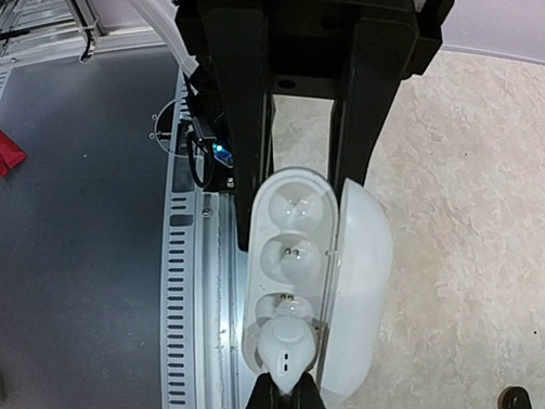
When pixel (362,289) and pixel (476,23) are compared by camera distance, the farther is pixel (476,23).
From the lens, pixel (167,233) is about 434 mm away.
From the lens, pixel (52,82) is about 514 mm away.
